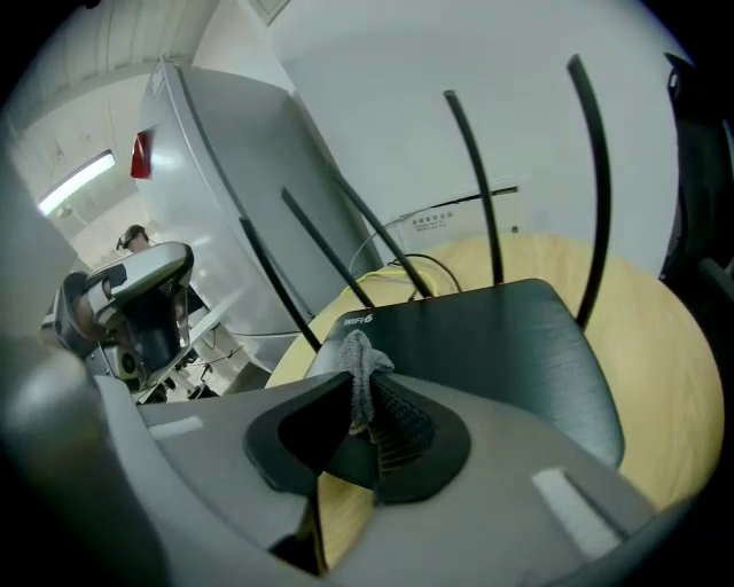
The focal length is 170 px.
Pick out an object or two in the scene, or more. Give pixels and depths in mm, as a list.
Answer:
- bunched grey cloth [358,366]: 102 mm

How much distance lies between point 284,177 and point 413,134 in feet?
1.10

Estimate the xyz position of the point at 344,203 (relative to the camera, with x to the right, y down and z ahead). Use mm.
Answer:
(-89, -344, 649)

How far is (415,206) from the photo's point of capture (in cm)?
37.9

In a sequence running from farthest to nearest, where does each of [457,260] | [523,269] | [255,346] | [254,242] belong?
1. [255,346]
2. [457,260]
3. [523,269]
4. [254,242]

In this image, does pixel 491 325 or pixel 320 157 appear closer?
pixel 491 325

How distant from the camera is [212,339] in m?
1.37

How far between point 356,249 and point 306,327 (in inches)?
20.65

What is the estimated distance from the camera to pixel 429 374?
10.7cm

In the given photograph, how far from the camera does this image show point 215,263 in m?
0.32

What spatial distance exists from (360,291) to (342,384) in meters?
0.14

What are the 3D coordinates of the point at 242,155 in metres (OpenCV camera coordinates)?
(-0.275, -0.297, 0.276)

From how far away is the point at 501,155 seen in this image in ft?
0.74

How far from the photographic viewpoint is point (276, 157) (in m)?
0.37

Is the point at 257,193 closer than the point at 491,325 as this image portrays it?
No

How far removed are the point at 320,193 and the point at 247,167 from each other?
0.27 meters

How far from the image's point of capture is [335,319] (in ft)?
1.00

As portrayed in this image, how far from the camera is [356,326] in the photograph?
0.624 ft
